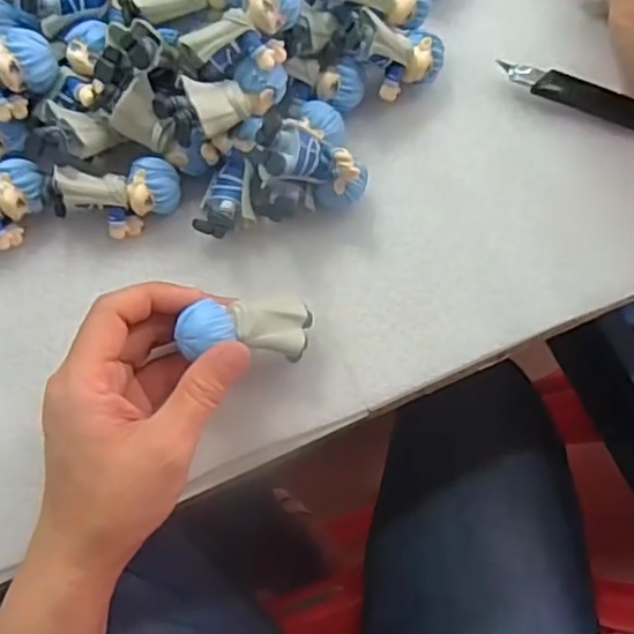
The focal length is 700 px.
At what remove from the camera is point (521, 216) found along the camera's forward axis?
359 millimetres

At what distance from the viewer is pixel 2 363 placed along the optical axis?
0.333 meters

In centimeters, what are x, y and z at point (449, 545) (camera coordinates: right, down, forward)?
(9.8, 17.0, 51.3)

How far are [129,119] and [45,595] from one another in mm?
209

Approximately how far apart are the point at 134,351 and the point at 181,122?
10.5cm

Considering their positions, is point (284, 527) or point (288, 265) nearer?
point (288, 265)

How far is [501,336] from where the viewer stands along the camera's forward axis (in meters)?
0.339

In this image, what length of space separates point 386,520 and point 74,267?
14.20 inches

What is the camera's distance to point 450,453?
1.957ft

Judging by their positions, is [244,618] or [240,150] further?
[244,618]

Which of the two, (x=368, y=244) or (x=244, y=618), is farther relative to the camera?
(x=244, y=618)

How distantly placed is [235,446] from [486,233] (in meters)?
0.165

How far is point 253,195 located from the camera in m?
0.344

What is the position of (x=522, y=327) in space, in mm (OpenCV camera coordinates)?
(100, 5, 339)

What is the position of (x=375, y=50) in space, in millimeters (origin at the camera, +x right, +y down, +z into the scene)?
(29, -130, 340)

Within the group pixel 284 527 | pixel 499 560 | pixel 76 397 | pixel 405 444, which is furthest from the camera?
pixel 284 527

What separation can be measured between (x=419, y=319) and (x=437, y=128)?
10.7cm

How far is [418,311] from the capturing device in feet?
1.136

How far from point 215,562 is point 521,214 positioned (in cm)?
37.3

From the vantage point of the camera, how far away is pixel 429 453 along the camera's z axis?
598 mm

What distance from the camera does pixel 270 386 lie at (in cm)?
33.7

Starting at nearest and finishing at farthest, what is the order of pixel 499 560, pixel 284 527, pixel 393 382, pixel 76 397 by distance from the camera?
pixel 76 397, pixel 393 382, pixel 499 560, pixel 284 527

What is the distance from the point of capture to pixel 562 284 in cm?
34.5
